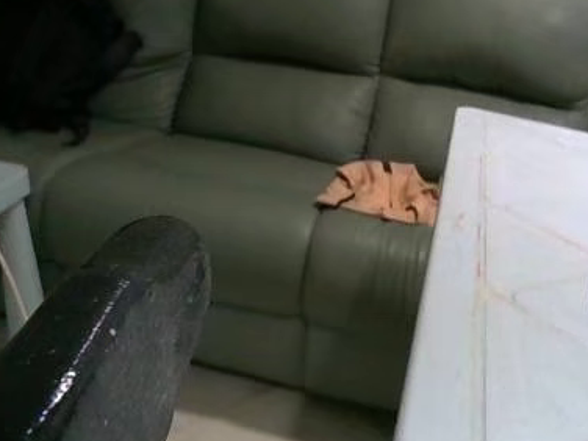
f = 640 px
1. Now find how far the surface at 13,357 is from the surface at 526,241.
45.1 centimeters
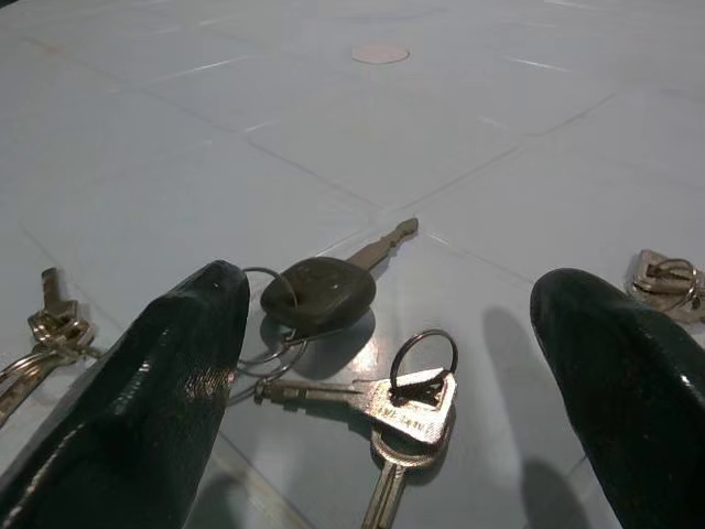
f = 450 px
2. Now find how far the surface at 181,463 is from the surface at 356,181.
15.5 centimeters
